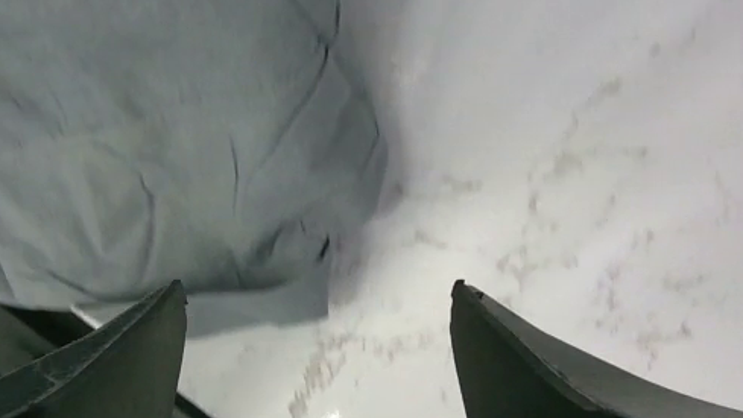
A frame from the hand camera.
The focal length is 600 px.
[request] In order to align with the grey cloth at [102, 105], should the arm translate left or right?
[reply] Left.
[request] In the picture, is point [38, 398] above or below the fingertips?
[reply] Below.
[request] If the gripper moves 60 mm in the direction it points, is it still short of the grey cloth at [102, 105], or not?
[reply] Yep.
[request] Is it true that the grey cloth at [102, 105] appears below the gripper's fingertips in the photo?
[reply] Nope.
